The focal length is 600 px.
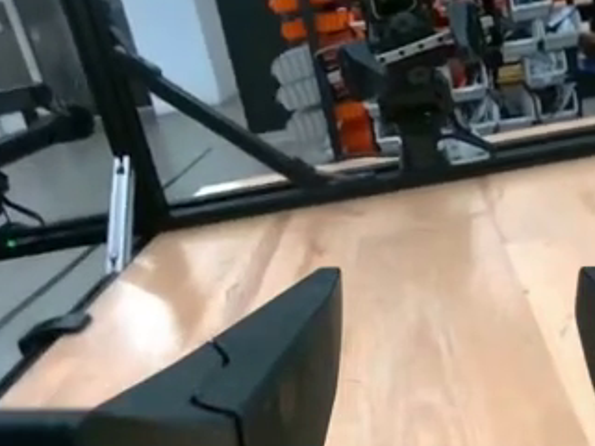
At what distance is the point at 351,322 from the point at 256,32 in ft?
13.26

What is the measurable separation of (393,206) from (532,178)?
16.7 centimetres

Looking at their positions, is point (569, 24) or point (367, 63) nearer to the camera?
point (367, 63)

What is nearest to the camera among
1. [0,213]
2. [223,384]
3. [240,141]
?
[223,384]

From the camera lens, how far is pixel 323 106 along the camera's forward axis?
2.85 meters

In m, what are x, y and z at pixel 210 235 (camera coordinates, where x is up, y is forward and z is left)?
(-0.015, 0.759, 0.102)

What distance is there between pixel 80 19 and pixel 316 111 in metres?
2.24

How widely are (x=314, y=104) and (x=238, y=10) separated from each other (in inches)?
66.63

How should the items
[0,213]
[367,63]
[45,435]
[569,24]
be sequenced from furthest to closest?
[569,24] → [0,213] → [367,63] → [45,435]

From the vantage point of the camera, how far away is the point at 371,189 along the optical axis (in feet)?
2.46

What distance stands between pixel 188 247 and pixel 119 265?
3.01 inches

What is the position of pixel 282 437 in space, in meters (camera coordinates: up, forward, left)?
(-0.025, 0.074, 0.001)

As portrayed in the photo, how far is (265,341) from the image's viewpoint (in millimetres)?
77

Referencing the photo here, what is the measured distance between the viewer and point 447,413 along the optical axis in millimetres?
351

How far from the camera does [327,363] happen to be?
93mm

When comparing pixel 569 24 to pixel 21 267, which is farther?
pixel 569 24

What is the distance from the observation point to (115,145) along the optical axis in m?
0.77

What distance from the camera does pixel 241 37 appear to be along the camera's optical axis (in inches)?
169.20

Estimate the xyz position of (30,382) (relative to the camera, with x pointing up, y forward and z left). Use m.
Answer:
(-0.126, 0.527, 0.209)

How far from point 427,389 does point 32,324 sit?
42.8 cm

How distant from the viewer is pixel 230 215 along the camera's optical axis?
2.603 ft

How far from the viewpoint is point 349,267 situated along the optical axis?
1.881ft

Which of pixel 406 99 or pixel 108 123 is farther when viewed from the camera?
pixel 108 123
